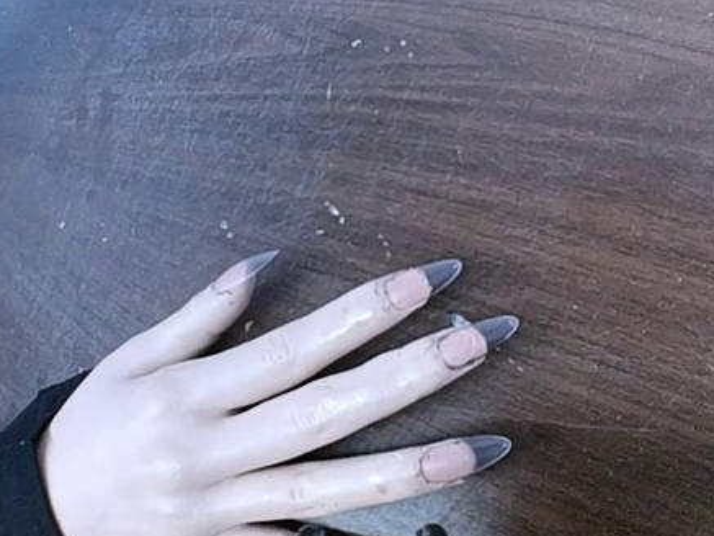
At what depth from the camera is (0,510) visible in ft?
0.541

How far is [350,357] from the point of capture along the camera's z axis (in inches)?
6.53

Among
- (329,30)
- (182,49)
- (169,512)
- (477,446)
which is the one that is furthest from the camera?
(182,49)

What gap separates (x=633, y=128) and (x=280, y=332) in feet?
0.401

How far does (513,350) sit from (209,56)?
0.204m

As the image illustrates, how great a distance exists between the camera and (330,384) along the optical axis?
5.70 inches

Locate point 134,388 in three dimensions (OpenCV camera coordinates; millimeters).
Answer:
(-72, 39, 168)

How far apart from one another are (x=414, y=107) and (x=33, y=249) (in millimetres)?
227

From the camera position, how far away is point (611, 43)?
0.163 meters

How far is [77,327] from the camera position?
0.237 metres

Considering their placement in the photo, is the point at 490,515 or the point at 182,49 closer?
the point at 490,515

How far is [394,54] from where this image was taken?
202mm

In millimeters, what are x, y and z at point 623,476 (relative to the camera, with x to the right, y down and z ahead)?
(68, 54, 124)

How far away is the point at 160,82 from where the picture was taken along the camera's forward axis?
268 mm

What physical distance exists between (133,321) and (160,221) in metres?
0.045

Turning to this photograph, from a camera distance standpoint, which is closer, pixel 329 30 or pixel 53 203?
pixel 329 30

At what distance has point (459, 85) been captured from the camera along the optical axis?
0.605 ft

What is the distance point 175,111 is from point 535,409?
0.690ft

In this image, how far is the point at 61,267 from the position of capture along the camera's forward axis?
0.846 ft

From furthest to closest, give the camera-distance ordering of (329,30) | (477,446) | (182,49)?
(182,49) > (329,30) > (477,446)

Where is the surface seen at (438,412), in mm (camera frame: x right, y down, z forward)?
(23, 41, 152)

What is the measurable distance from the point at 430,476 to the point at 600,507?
4.6 cm

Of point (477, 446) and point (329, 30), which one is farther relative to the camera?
point (329, 30)
